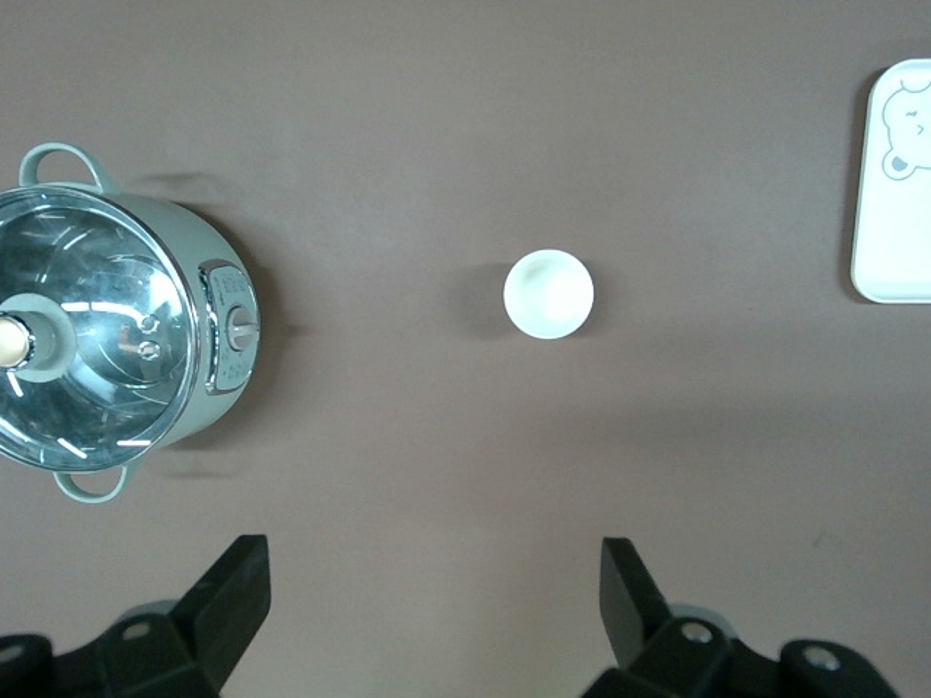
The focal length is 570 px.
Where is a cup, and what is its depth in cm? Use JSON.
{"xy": [547, 287], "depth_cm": 51.9}
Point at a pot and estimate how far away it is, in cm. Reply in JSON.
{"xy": [131, 309], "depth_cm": 50.0}
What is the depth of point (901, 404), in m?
0.566
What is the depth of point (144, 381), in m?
0.509
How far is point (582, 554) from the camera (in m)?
0.611
